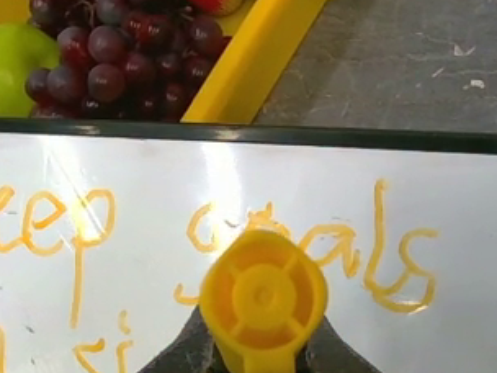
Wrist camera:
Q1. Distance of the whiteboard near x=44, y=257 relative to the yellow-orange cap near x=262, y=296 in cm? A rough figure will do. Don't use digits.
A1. Eighteen centimetres

